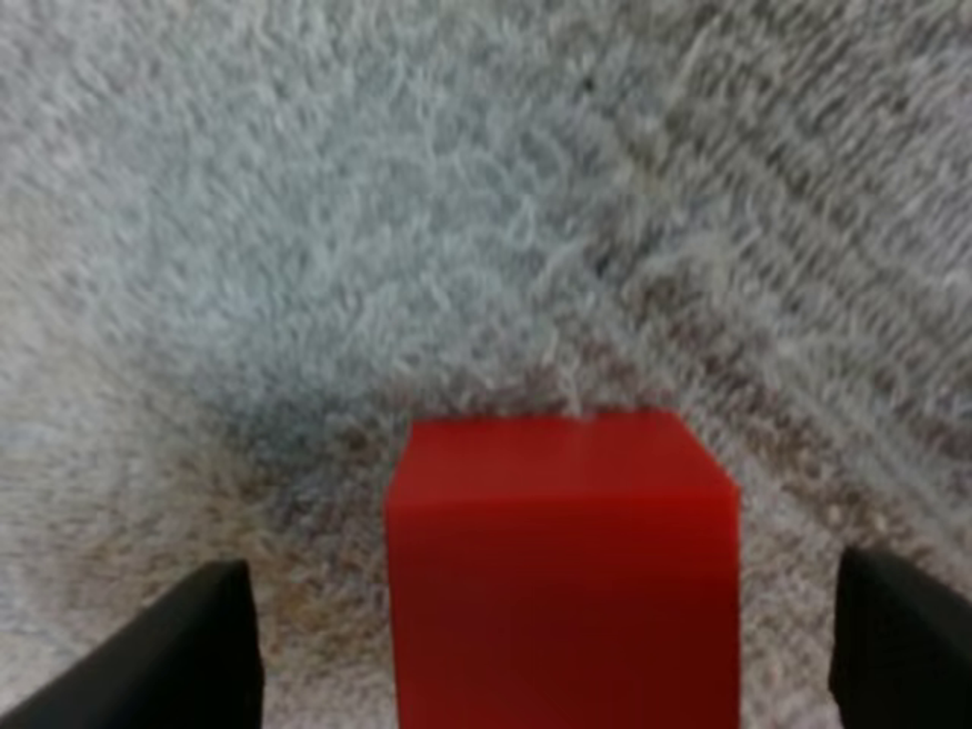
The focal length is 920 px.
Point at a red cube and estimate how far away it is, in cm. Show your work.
Location: (565, 550)
Edge pixels: (389, 570), (737, 570)
Apparent size = 737 - 389 = 348 px
Real size ≈ 3.9 cm
Depth = focal length × real size / apparent size = 920 × 3.9 / 348 = 10.3 cm
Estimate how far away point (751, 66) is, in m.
0.124
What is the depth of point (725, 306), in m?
0.131
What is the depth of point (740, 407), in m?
0.135
